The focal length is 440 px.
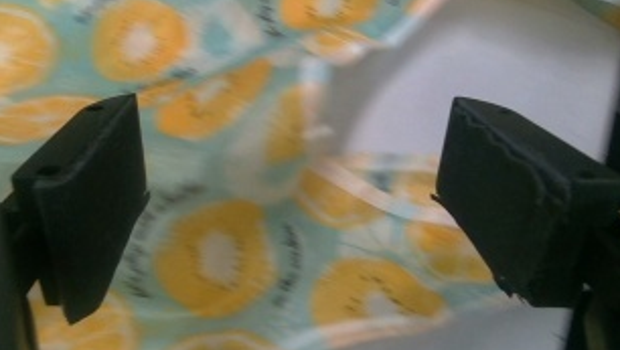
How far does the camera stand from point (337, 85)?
0.199 meters

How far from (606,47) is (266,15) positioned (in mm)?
161

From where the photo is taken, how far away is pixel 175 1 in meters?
0.205

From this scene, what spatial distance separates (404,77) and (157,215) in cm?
13.2

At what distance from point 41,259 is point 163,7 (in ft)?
0.535

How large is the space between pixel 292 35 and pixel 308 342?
13.6 centimetres

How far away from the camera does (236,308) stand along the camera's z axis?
0.476 ft

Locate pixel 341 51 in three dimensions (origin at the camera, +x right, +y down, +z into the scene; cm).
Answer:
(1.2, -4.7, 17.0)

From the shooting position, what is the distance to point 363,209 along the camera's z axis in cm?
18.1

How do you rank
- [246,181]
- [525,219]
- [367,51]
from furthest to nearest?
[367,51] → [246,181] → [525,219]

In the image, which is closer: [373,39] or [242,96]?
[242,96]

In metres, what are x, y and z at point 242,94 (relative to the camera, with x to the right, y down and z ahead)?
(-0.023, -0.027, 0.144)

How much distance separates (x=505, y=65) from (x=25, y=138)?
8.14 inches

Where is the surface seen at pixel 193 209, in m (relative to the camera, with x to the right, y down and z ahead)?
(-0.037, 0.011, 0.137)

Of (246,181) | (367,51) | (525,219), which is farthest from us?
(367,51)

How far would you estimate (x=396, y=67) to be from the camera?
0.211 meters

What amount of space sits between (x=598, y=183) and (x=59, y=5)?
0.730 ft

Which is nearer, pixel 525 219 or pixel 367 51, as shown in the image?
pixel 525 219

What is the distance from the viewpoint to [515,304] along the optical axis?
17.4 centimetres

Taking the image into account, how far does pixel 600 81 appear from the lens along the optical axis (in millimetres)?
214

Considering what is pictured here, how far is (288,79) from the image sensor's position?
14.2 centimetres

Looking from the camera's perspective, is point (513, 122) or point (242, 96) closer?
point (513, 122)

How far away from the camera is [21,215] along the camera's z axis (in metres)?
0.071
